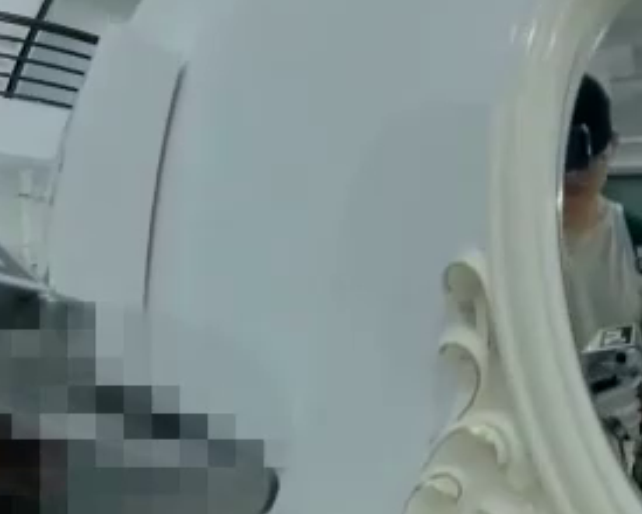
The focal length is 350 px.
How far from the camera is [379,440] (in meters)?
0.338

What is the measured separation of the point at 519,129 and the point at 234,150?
544 mm

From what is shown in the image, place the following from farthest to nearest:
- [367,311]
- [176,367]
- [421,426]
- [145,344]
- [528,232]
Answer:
[145,344] > [176,367] > [367,311] > [421,426] > [528,232]

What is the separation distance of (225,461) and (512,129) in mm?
291

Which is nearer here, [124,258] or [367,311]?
[367,311]

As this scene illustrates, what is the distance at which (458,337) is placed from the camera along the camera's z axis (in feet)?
0.831

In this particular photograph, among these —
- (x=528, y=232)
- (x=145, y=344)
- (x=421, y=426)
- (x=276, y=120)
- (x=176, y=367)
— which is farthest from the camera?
(x=145, y=344)

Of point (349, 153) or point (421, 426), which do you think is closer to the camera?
point (421, 426)

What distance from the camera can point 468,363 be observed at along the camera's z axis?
0.808ft

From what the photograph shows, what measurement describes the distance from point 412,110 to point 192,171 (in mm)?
590

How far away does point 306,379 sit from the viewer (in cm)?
43.7

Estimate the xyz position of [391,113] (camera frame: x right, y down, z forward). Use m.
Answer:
(0.076, -0.170, 0.419)

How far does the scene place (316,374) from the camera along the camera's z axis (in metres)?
0.426

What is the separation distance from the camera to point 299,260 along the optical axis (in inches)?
19.20

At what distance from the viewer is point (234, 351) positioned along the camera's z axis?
576 mm

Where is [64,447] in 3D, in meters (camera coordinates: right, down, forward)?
(-0.082, 0.051, 0.089)

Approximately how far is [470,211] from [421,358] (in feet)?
0.485

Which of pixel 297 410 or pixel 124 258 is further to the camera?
pixel 124 258

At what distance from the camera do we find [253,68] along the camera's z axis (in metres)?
0.717

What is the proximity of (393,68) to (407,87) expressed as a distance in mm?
43

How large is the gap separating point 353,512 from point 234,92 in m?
0.791

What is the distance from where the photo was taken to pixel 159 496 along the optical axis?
9.5 cm

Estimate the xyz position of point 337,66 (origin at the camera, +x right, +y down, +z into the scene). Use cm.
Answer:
(1.7, -27.4, 51.5)
